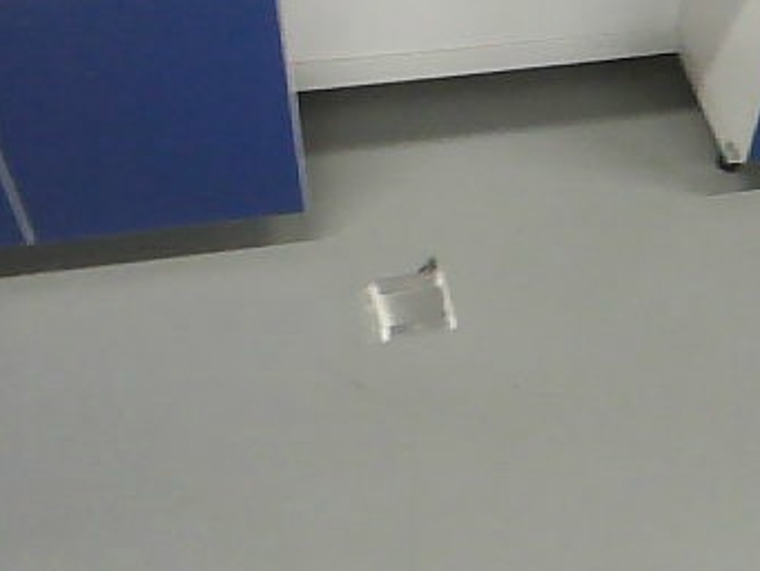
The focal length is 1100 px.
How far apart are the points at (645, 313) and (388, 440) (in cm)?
43.0
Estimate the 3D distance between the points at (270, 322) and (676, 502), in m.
0.639
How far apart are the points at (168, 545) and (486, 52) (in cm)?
98.1
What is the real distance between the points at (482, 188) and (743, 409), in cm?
56.0
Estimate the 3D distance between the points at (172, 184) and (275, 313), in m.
0.248
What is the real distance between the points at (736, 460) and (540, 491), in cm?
26.9
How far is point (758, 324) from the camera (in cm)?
162.0
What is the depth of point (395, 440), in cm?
149.7
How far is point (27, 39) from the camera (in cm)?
132.8
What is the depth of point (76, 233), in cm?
156.2
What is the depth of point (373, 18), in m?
1.794
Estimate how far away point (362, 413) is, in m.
1.528
